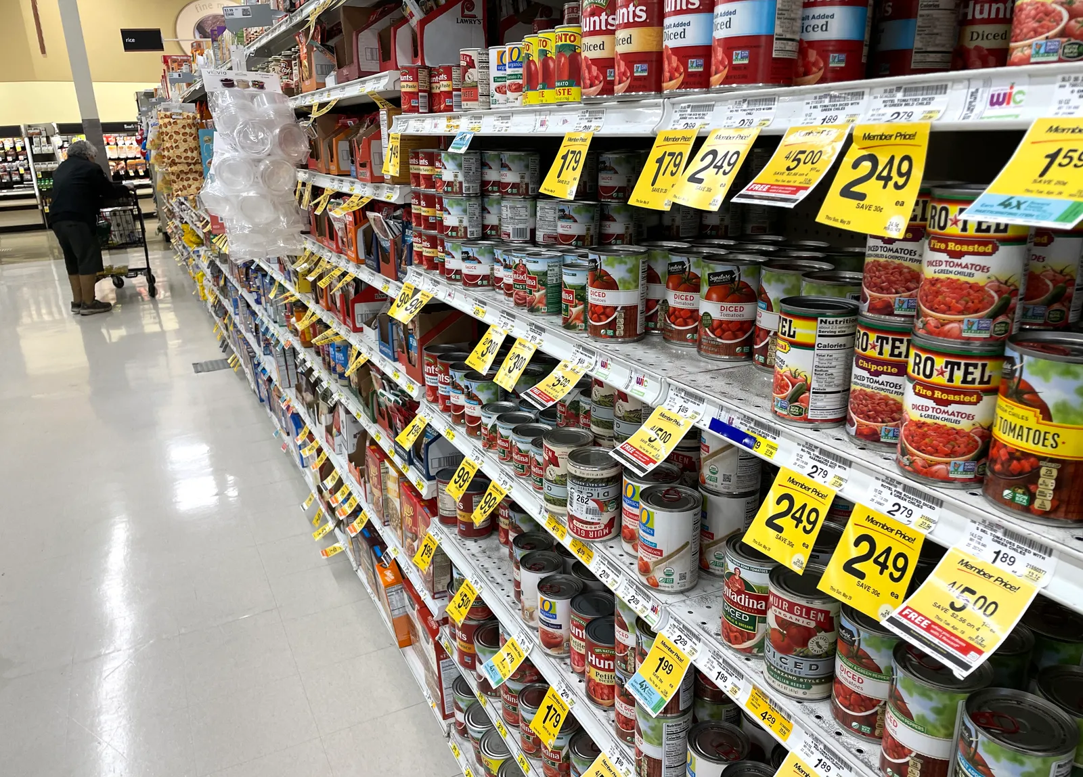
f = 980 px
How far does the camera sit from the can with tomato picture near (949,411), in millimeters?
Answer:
692
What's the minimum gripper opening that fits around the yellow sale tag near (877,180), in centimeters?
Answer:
6
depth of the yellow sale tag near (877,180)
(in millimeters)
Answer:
684
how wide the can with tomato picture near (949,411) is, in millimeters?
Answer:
65
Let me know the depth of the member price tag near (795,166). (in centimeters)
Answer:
73
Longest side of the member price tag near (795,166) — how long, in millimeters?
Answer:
94
